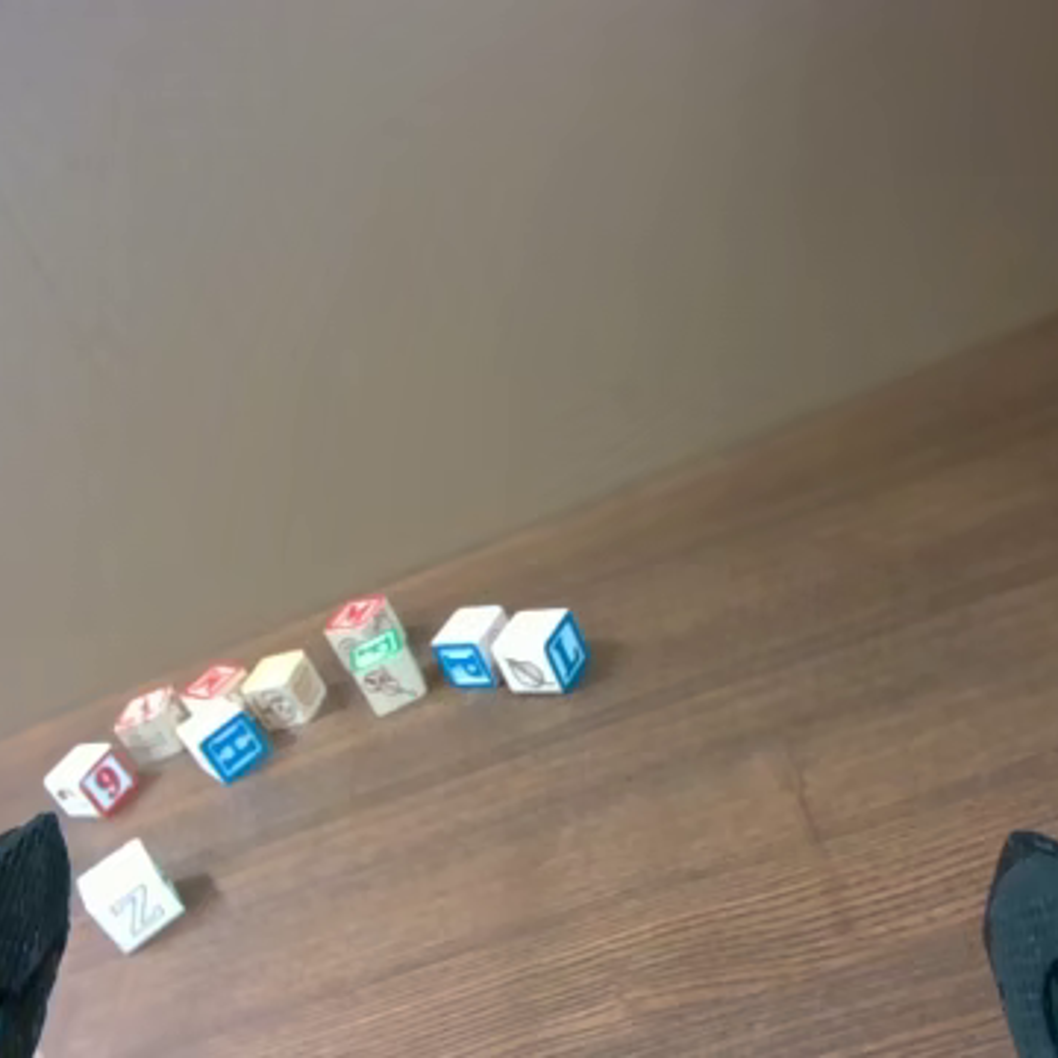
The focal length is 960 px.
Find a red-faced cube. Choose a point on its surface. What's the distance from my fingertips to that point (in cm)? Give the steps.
Where the fingertips would meet: at (526, 876), depth ≈ 9.5 cm
Red-faced cube: at (89, 783), depth ≈ 52.0 cm
Ahead = object depth - fingertip depth = 52.0 - 9.5 = 42.5 cm
Right of the fingertips ≈ -24.0 cm
Down from the fingertips ≈ 10.6 cm
Distance = √(ahead² + right² + down²) = √(42.5² + (-24.0)² + 10.6²) = 49.9 cm
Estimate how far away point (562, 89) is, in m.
0.54
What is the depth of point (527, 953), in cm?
33.1
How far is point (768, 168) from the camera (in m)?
0.56
